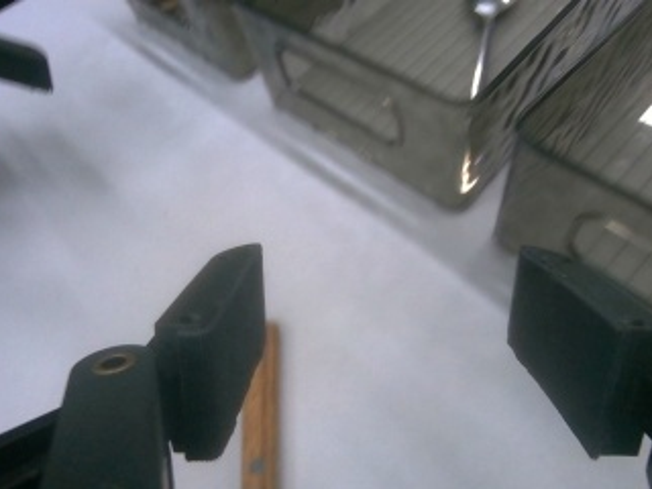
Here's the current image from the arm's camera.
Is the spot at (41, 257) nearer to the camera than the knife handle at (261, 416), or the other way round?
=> the knife handle at (261, 416)
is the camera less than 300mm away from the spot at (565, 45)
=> yes
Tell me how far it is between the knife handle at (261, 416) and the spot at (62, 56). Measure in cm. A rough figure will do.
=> 35cm
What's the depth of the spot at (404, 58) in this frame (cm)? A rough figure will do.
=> 29cm
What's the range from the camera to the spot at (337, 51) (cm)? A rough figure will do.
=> 19cm
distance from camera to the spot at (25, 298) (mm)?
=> 256mm
